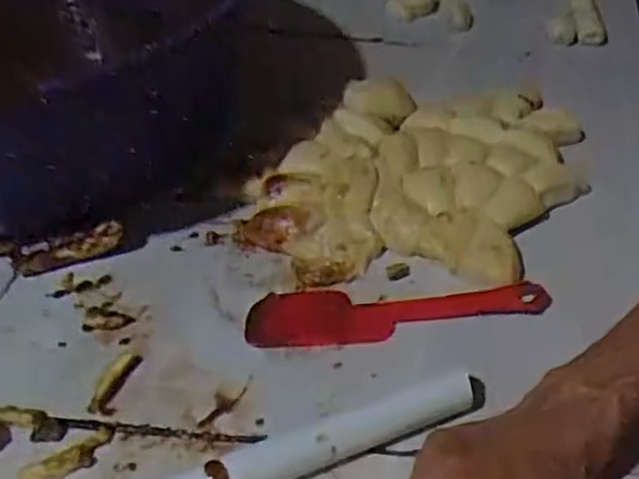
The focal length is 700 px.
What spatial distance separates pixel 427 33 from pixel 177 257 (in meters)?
0.45

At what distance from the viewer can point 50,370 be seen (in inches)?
18.93

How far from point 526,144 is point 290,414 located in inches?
12.48

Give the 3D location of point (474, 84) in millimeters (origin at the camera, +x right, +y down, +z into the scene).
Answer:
(210, -211, 942)

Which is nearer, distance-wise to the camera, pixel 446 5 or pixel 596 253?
pixel 596 253

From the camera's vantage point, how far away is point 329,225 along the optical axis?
0.54 metres

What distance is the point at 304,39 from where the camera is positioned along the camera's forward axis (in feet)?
2.25

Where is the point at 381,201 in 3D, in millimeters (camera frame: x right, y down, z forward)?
(48, -29, 542)

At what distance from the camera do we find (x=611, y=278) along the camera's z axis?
20.84 inches

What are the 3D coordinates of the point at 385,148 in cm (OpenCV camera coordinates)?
(5.5, -7.5, 58.7)

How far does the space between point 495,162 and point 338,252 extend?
0.495 ft

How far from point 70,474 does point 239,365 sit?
4.35 inches

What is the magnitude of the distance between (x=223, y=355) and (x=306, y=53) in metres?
0.35

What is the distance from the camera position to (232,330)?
48.6cm

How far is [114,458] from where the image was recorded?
1.394 ft

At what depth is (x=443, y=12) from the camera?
31.79 inches

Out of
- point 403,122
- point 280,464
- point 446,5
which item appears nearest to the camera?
point 280,464

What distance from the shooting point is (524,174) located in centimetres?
56.4

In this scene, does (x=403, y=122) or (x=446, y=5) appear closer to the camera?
(x=403, y=122)

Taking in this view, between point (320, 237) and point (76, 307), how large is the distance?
17.2 centimetres

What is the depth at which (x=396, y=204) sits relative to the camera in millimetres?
539

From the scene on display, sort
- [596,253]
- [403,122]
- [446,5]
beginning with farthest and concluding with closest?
[446,5] > [403,122] > [596,253]
